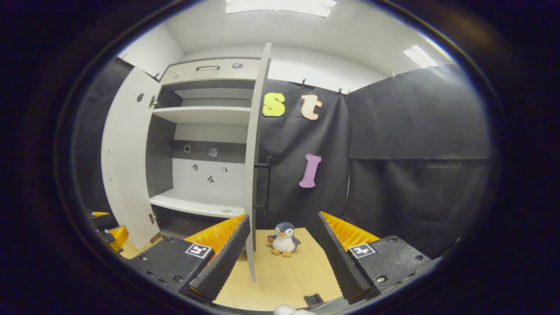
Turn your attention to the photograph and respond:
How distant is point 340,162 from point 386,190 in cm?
48.6

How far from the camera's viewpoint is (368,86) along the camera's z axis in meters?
0.886

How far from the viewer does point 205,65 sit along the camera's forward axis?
16.67 inches

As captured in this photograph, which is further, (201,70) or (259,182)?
(259,182)

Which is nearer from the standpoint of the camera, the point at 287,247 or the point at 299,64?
the point at 287,247

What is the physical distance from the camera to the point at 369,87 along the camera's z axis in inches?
34.32

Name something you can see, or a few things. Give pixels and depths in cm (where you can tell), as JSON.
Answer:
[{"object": "dark bar handle", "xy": [268, 184]}, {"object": "toy penguin", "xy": [284, 238], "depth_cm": 63.6}]

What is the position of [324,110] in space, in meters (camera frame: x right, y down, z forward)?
(0.400, -0.509, 1.144)

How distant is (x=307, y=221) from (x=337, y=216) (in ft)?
0.954

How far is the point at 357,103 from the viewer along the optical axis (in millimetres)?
1043

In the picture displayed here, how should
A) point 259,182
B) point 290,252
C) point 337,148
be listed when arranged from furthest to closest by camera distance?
1. point 337,148
2. point 259,182
3. point 290,252

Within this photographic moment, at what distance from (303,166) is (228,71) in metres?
0.900

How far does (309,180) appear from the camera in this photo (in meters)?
1.101

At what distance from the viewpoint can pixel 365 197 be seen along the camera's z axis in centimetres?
96.6

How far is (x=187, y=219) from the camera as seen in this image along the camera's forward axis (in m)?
0.632

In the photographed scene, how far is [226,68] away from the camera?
450 millimetres

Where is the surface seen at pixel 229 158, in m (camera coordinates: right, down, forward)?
(-0.263, -0.015, 0.688)

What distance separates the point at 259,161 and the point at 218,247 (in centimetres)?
95.4
